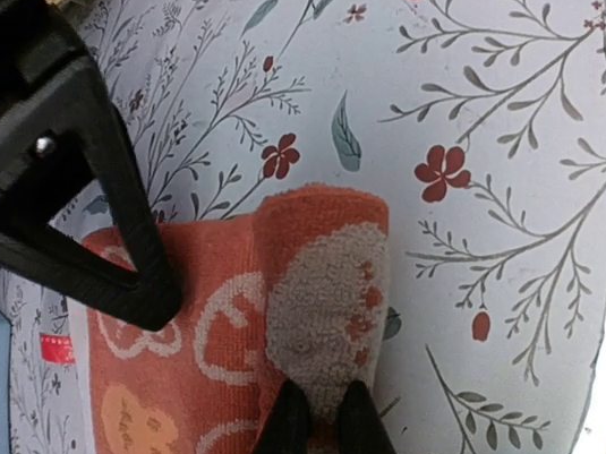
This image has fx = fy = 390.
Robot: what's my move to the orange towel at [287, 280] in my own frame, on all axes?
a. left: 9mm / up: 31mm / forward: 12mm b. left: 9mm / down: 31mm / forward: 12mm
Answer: a.
